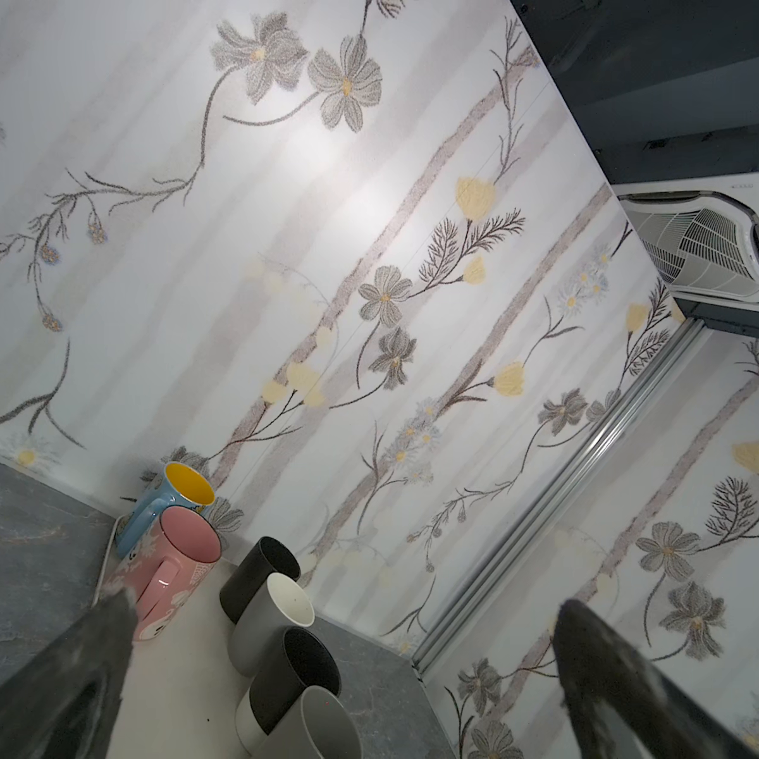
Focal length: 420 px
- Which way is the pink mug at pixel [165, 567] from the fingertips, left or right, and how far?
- left 18.2 centimeters
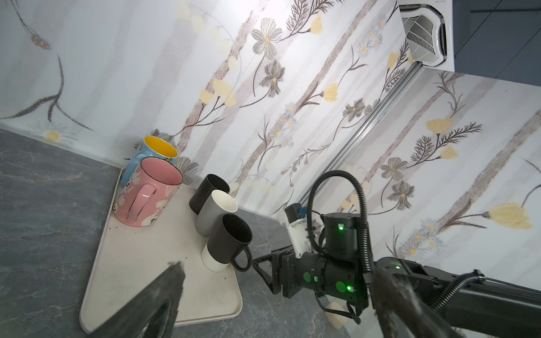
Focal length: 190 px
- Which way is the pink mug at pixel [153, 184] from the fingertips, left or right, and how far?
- left 23.1 centimeters
